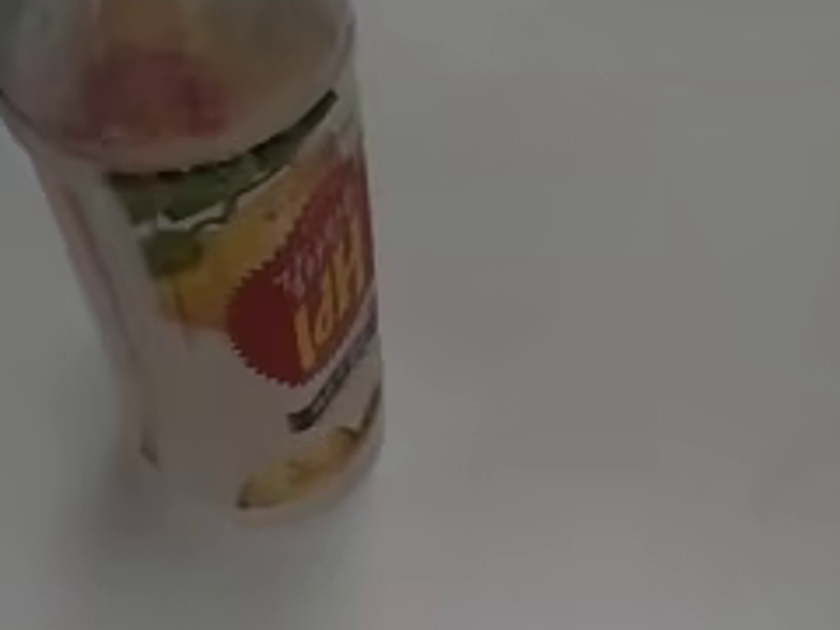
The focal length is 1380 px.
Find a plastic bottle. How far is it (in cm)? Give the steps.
Pixel: (190, 131)
Endpoints: (23, 143), (351, 10)
Size in pixels = √((351 - 23)² + (143 - 10)²) = 354 px
Physical size ≈ 6.1 cm
Depth = focal length × physical size / size in pixels = 1380 × 6.1 / 354 = 23.8 cm
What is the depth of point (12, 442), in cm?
36.5
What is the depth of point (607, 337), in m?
0.38
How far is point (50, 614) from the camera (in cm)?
34.0
